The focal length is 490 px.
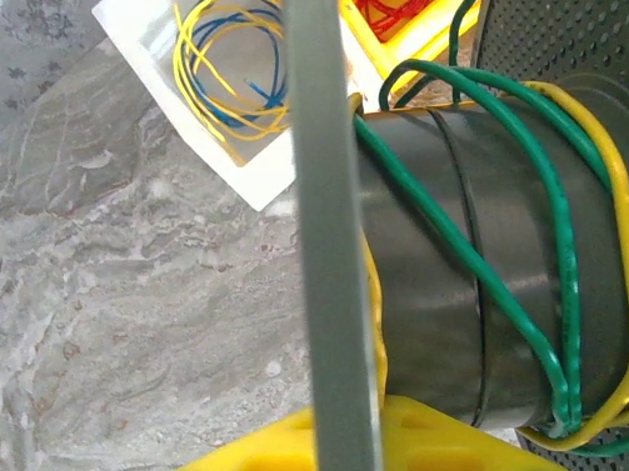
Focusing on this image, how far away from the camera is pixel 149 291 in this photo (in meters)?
0.379

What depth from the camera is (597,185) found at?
0.086 metres

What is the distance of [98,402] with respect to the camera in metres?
0.369

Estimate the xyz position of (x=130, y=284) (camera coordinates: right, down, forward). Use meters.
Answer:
(-0.140, 0.037, 0.386)

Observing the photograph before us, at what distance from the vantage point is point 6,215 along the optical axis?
44.3 cm

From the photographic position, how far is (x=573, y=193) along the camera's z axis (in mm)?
87

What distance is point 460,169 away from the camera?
91mm

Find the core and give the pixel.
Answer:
(435, 280)

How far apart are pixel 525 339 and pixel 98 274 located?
0.378m

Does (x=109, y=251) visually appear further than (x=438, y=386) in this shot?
Yes

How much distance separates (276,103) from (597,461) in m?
0.305

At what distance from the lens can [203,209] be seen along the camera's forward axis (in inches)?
15.11

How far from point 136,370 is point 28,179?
0.207 m

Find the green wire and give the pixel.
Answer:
(567, 256)

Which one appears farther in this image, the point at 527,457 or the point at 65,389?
the point at 65,389

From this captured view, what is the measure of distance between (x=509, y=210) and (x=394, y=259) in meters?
0.023

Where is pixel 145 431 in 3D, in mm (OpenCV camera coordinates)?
(-118, 138, 351)

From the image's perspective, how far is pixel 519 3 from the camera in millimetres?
139

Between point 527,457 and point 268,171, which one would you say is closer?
point 527,457
